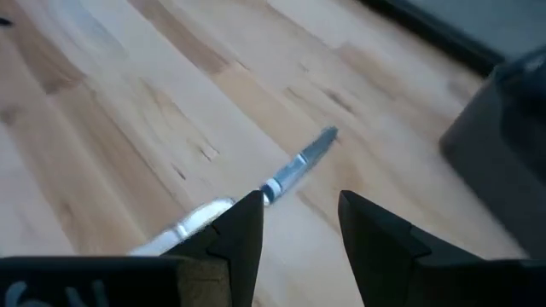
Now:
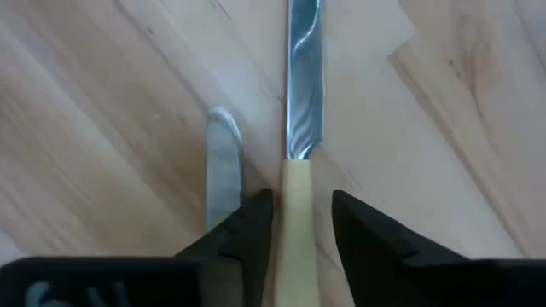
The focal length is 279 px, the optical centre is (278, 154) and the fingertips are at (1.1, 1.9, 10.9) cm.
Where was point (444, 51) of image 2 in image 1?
[329, 184]
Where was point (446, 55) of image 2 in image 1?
[330, 185]
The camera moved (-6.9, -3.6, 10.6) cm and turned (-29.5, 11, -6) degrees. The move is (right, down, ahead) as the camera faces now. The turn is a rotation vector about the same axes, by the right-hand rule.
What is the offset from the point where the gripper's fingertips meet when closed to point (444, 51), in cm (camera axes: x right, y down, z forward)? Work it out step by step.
Match in image 1: (329, 184)
Lens distortion: small
Without the rotation = (329, 184) rotated by (29.5, -11, 6) degrees = (280, 37)
Parallax in x = 280 - 444 = -164 px
Pixels from centre = 280 - 278 = 2 px
Depth = (focal length · move right - pixels from centre · move ahead) / parallax = (279 · (-6.9) - 2 · 10.6) / (-164) = (-1925.1 - 21.2) / (-164) = -1946.3 / (-164) = 11.9 cm
Right of the camera = (x - centre x) · depth / focal length = (444 - 278) · 11.9 / 279 = 7.1 cm
Down from the camera = (y - centre y) · depth / focal length = (51 - 154) · 11.9 / 279 = -4.4 cm
Offset = (right, down, depth) - fingertips = (7.1, -4.4, 11.9) - (1.1, 1.9, 10.9) = (6.0, -6.3, 1.0) cm
If I closed now, would that point be between the fingertips? no
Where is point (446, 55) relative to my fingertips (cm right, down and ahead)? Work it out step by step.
Match in image 1: (330, 185)
Lens distortion: small
Without the rotation = (330, 185) rotated by (29.5, -11, 6) degrees = (281, 38)
Parallax in x = 281 - 446 = -165 px
Pixels from centre = 281 - 278 = 3 px
Depth = (focal length · move right - pixels from centre · move ahead) / parallax = (279 · (-6.9) - 3 · 10.6) / (-165) = (-1925.1 - 31.8) / (-165) = -1956.9 / (-165) = 11.9 cm
Right of the camera = (x - centre x) · depth / focal length = (446 - 278) · 11.9 / 279 = 7.2 cm
Down from the camera = (y - centre y) · depth / focal length = (55 - 154) · 11.9 / 279 = -4.2 cm
Offset = (right, down, depth) - fingertips = (7.2, -4.2, 11.9) - (1.1, 1.9, 10.9) = (6.1, -6.1, 1.0) cm
If I closed now, would that point be between the fingertips? no
